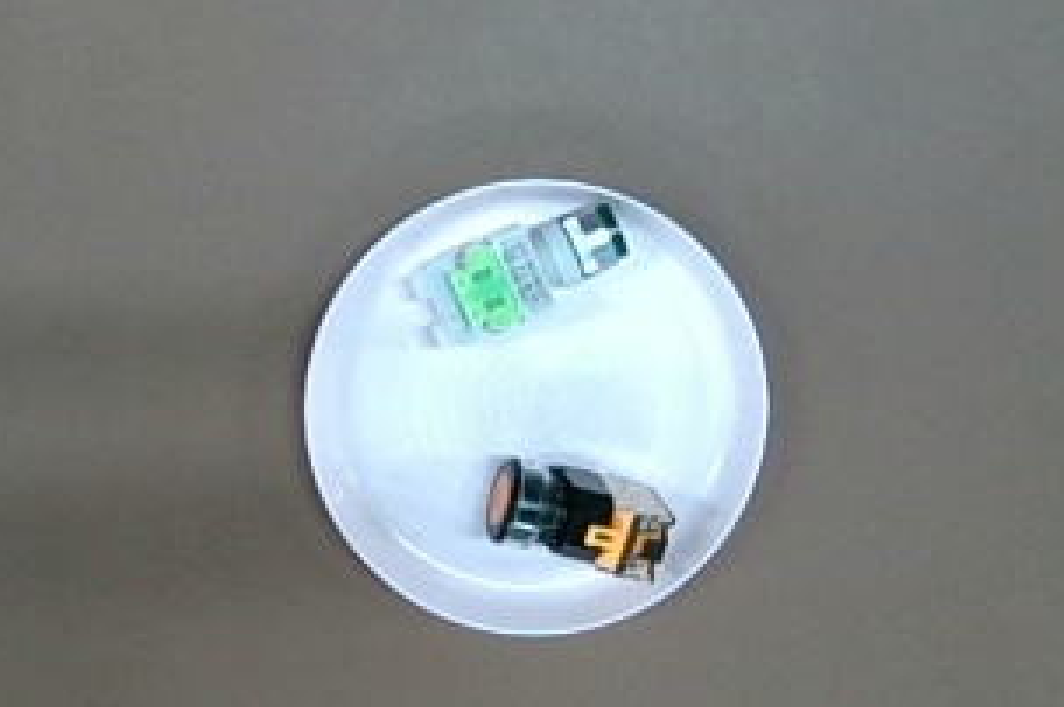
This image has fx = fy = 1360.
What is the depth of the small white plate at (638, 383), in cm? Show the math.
Physical size: about 18.4 cm
Edges: (374, 570), (698, 246)
Size in pixels = sqrt((698 - 374)^2 + (570 - 246)^2) = 458 px
Depth = focal length * physical size / size in pixels = 1360 * 18.4 / 458 = 54.6 cm
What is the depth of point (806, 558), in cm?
56.0
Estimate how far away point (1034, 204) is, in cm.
54.6
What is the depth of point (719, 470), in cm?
55.1
